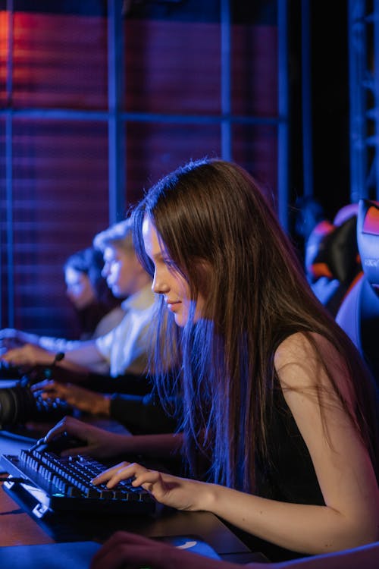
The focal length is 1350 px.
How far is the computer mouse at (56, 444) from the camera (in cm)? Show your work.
Opposite edges: (29, 452), (82, 441)
Real size ~ 9.9 cm
Size in pixels = sqrt((82 - 29)**2 + (452 - 441)**2) = 54 px
Depth = focal length * real size / size in pixels = 1350 * 9.9 / 54 = 247.5 cm
